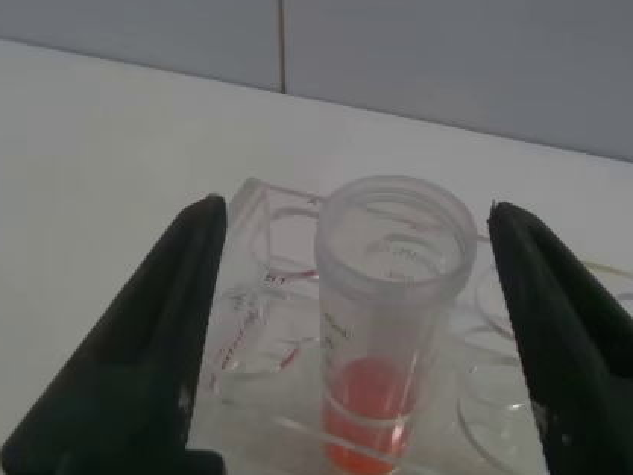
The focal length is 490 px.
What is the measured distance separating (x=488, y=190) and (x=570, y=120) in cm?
7.5

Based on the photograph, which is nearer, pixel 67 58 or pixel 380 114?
pixel 380 114

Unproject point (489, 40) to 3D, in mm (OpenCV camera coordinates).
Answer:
(104, -119, 296)

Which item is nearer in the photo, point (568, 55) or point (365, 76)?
point (568, 55)

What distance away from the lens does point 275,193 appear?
29.7 centimetres

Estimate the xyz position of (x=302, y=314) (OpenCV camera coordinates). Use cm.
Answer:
(-0.6, 3.7, 23.4)

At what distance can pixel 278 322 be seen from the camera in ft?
0.76

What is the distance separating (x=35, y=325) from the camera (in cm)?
22.9

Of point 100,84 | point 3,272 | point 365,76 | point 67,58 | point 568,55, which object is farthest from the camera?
point 67,58

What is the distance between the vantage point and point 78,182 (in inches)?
12.05

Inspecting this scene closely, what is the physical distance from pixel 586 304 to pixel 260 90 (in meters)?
0.32

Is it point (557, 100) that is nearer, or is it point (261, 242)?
point (261, 242)

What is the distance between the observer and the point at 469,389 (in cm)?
19.7

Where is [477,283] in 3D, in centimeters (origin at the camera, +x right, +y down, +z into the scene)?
(7.9, 2.2, 24.1)

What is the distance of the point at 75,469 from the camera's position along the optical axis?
0.06 m

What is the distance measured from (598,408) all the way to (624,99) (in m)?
0.28

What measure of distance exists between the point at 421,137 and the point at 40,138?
26.2 cm

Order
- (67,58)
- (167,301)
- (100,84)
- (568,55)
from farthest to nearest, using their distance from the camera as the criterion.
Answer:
(67,58)
(100,84)
(568,55)
(167,301)

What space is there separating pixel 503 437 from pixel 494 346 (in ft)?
0.13

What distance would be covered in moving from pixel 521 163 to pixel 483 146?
0.03m

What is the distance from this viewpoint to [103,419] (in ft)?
0.22

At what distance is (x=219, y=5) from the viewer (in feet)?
1.11

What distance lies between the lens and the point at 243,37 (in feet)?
1.15
